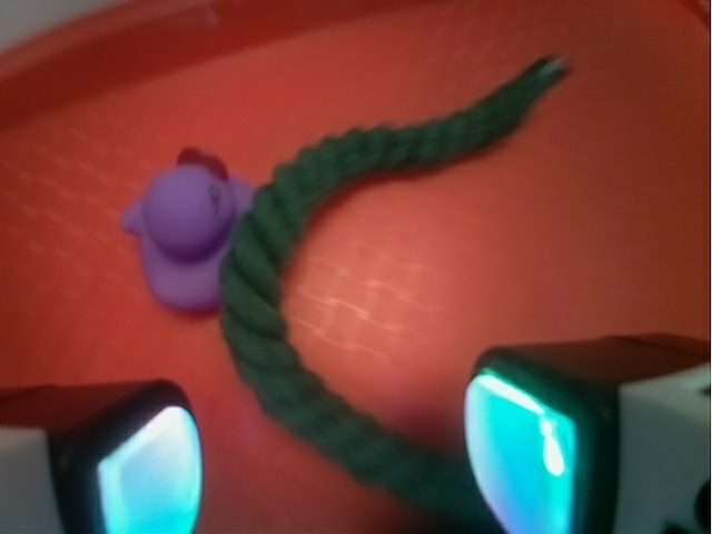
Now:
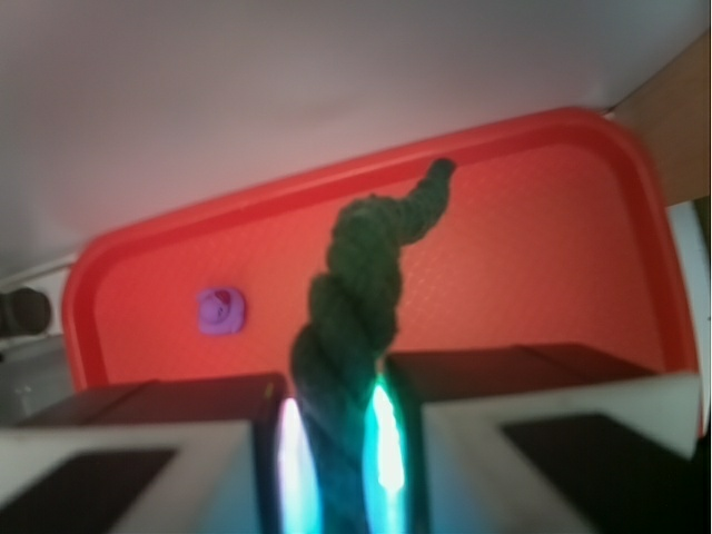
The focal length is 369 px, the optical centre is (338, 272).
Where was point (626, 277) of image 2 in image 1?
out of view
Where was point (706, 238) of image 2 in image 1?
out of view
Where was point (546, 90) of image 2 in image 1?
out of view
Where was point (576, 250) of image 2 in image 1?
out of view
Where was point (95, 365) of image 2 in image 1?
out of view
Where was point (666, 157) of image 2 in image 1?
out of view
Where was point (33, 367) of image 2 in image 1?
out of view
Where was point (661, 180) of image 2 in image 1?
out of view
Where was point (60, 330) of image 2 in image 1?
out of view
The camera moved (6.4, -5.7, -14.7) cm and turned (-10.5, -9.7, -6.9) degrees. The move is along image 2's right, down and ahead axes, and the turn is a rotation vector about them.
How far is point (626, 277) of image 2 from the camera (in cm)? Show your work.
In image 1: out of view, so can't triangulate
Estimated depth ≈ 21.9 cm
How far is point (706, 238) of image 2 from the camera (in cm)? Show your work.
In image 1: out of view, so can't triangulate
Estimated depth ≈ 22.1 cm
